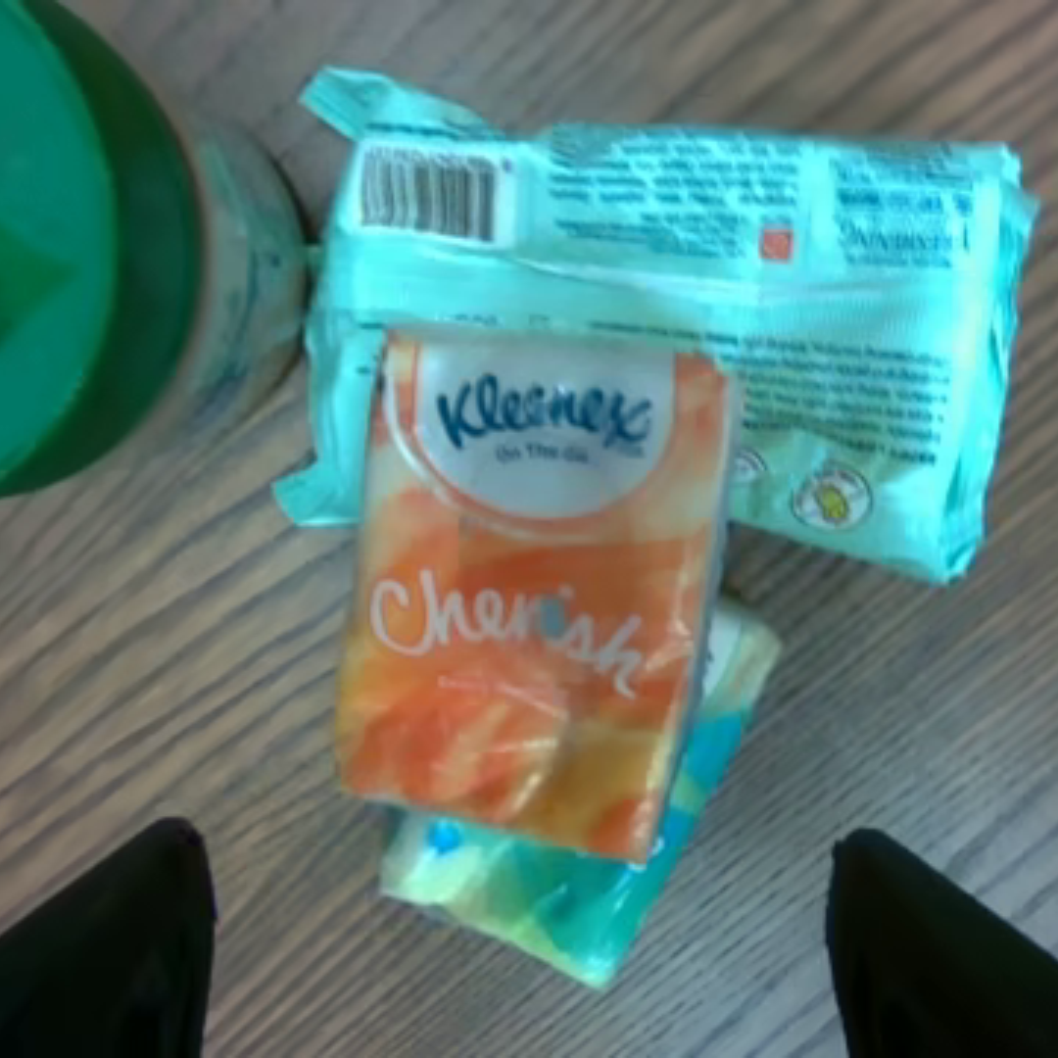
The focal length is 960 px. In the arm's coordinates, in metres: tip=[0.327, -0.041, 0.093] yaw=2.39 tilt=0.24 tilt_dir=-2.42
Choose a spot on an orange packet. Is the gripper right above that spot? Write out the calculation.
Orange packet: at (548, 439)
Going straight down, the gripper lands at: (538, 700)
Gap right in the picture ≈ 0.001 m
Gap up in the picture ≈ 0.038 m
Picture right, in the arm's axes = (cos(yaw), sin(yaw)) = (cos(2.39), sin(2.39)) = (-0.731, 0.683)
Picture up, in the arm's axes = (-sin(yaw), cos(yaw)) = (-0.683, -0.731)
Move = gap right · picture right + gap up · picture up = 0.001 · (-0.731, 0.683) + 0.038 · (-0.683, -0.731) = (-0.027, -0.027) m
Goal = tip + move = (0.327, -0.041) + (-0.027, -0.027) = (0.300, -0.068) m
Distance to move = √((-0.027)² + (-0.027)²) = 0.038 m
Lined up (within 0.02 m)? 0.038 ≥ 0.02, so no
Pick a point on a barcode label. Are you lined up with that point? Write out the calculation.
Barcode label: at (430, 192)
Going straight down, the gripper lands at: (538, 700)
Gap right in the picture ≈ -0.018 m
Gap up in the picture ≈ 0.076 m
Picture right, in the arm's axes = (cos(yaw), sin(yaw)) = (cos(2.39), sin(2.39)) = (-0.731, 0.683)
Picture up, in the arm's axes = (-sin(yaw), cos(yaw)) = (-0.683, -0.731)
Move = gap right · picture right + gap up · picture up = -0.018 · (-0.731, 0.683) + 0.076 · (-0.683, -0.731) = (-0.039, -0.068) m
Goal = tip + move = (0.327, -0.041) + (-0.039, -0.068) = (0.288, -0.109) m
Distance to move = √((-0.039)² + (-0.068)²) = 0.078 m
Lined up (within 0.02 m)? 0.078 ≥ 0.02, so no
